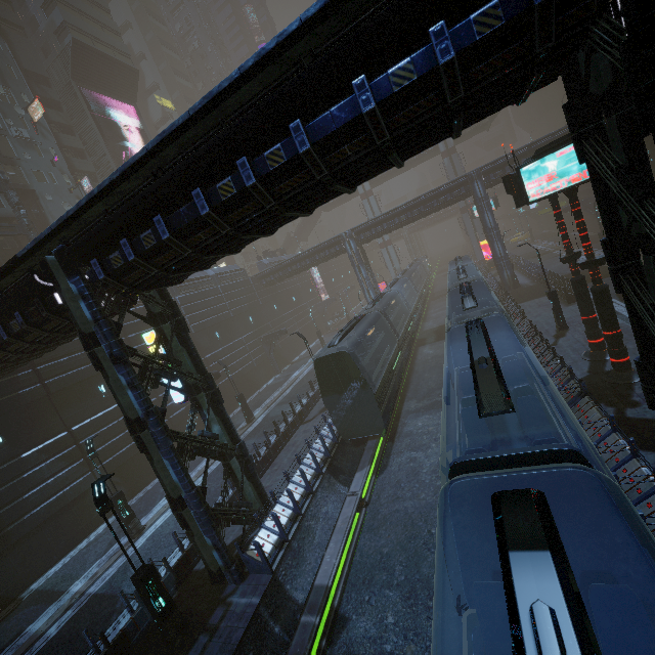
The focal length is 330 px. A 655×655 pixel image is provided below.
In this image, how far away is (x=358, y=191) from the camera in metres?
57.1

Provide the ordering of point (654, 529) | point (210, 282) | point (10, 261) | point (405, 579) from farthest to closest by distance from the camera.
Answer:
point (210, 282)
point (405, 579)
point (10, 261)
point (654, 529)

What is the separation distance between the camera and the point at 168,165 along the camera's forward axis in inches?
300

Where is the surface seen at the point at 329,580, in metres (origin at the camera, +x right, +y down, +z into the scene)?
(0.05, 7.92, 10.23)

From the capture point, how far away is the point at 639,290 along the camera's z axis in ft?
23.0

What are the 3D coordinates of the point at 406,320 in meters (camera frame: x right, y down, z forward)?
(6.86, -0.58, 28.31)

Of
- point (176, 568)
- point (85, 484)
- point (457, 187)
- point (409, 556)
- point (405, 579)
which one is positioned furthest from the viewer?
point (457, 187)

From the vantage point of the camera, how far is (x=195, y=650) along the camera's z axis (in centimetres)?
940

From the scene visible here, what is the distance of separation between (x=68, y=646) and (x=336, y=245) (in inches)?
1367

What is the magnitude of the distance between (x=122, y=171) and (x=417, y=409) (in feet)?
59.5

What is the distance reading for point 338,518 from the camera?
1267cm

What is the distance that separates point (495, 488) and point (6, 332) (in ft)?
50.0

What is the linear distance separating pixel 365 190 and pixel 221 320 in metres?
37.4

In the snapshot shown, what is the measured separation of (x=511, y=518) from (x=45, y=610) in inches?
789

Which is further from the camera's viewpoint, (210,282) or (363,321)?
(210,282)

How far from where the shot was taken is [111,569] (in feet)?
48.8

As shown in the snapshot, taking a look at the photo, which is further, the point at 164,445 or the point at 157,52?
the point at 157,52

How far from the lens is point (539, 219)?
216ft

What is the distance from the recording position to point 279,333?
3703 cm

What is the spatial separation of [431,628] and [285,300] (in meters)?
40.7

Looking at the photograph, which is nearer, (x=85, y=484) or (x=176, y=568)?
(x=176, y=568)

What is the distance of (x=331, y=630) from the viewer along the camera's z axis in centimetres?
942

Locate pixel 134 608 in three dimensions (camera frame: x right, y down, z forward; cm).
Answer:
(-704, 1025, 1195)
